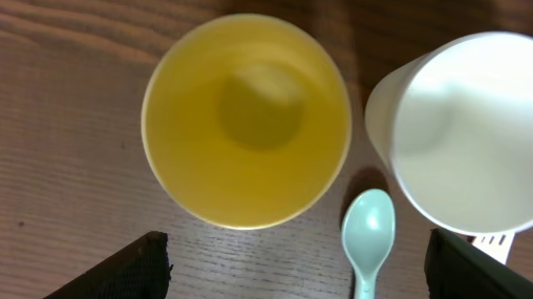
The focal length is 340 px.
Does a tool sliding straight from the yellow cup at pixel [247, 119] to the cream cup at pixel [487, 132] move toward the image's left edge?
no

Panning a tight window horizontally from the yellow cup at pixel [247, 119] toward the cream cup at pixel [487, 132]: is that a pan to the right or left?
right

